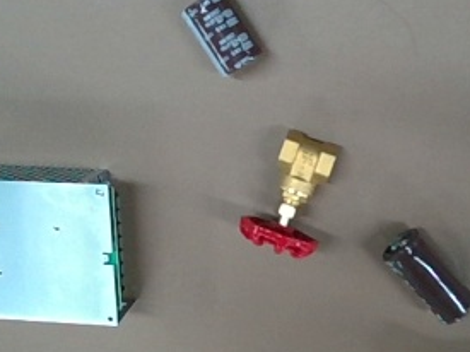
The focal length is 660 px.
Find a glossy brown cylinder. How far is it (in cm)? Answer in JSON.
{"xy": [426, 274], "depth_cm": 42.3}
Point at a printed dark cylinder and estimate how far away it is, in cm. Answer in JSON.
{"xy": [221, 31], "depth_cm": 38.9}
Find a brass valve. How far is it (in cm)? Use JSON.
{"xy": [298, 183], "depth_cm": 41.4}
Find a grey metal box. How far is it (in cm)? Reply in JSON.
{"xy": [21, 243], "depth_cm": 42.6}
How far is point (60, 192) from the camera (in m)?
0.414
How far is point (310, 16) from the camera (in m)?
0.410
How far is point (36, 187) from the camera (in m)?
0.414
